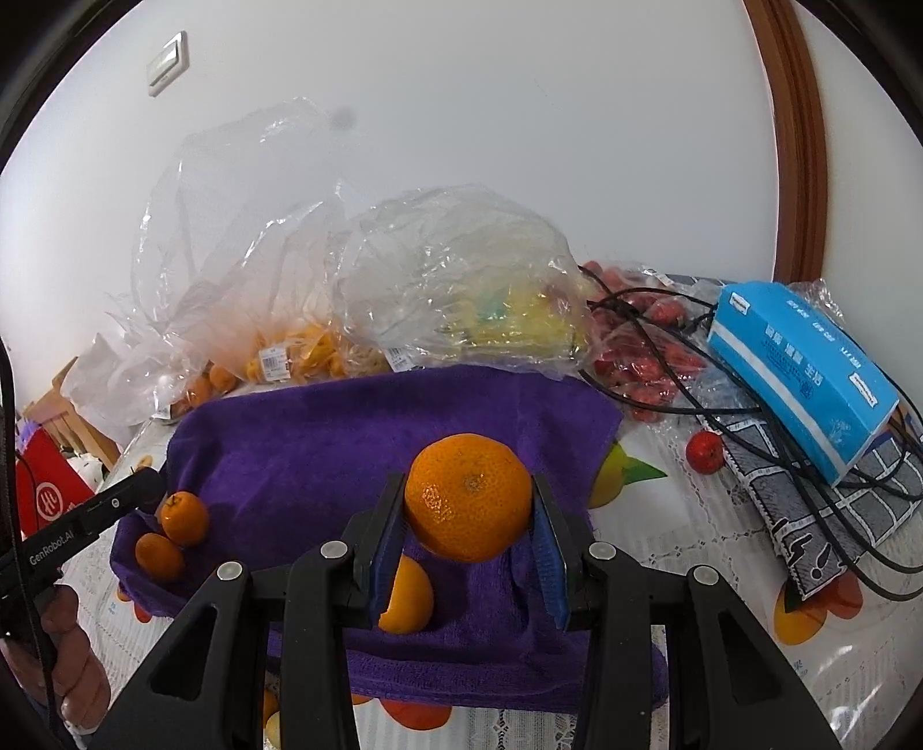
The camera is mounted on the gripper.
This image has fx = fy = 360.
(1) the large orange @ (469, 497) how wide
Answer in cm.
Solution: About 3.9 cm.
